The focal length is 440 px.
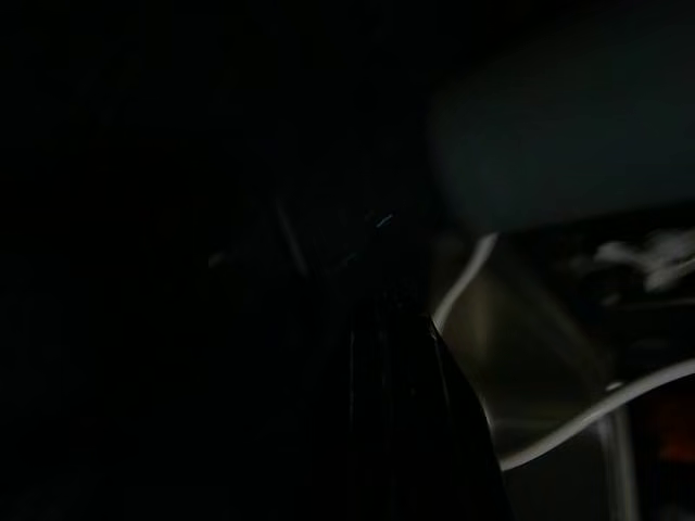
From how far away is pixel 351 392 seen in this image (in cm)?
7.4

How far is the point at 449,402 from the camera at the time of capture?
0.072m
